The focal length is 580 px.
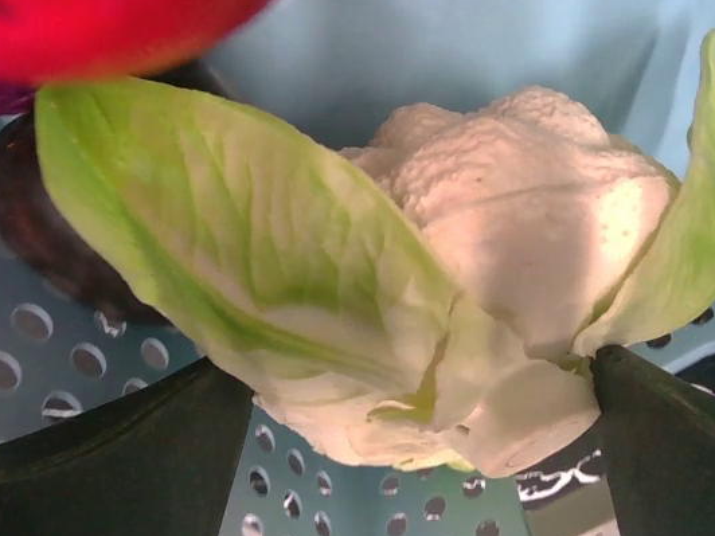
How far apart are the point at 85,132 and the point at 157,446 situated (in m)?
0.057

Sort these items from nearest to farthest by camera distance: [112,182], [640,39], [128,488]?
[128,488] < [112,182] < [640,39]

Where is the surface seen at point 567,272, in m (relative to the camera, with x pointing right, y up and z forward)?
(0.044, -0.001, 0.117)

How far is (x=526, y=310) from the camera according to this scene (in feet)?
0.386

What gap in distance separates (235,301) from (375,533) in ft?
0.385

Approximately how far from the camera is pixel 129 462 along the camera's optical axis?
91 millimetres

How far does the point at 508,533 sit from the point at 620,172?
110 millimetres

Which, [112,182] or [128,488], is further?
[112,182]

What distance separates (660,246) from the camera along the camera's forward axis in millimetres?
116

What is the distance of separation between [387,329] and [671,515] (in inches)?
2.38

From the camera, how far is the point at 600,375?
0.413 ft

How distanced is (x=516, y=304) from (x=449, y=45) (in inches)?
3.19

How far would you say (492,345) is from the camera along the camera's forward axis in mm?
117

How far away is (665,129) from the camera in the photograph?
0.177 m

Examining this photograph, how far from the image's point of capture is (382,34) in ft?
0.517

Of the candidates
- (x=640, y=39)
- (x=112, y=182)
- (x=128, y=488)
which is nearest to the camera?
(x=128, y=488)

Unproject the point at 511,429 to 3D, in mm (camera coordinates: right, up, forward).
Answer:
(33, -34, 120)

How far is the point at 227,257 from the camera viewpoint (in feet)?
0.371

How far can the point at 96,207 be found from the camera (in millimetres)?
111

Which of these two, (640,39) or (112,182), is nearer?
(112,182)

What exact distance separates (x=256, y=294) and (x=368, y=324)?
22 mm

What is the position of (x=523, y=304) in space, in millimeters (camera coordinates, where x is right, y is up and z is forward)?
(34, -8, 118)

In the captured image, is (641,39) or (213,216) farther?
(641,39)
